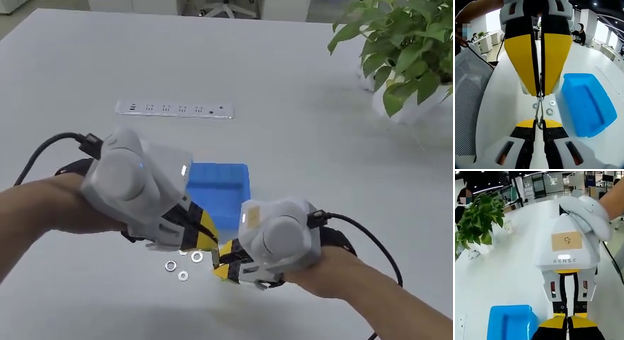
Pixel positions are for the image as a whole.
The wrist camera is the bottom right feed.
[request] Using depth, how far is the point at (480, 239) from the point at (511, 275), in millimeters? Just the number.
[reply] 287
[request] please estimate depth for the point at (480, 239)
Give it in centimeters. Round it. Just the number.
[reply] 49
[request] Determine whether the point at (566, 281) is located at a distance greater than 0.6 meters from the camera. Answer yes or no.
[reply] No
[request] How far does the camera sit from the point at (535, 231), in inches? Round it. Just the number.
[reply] 24
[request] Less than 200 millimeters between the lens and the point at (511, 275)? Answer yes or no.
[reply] No
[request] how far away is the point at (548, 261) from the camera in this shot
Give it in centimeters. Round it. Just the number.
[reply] 9
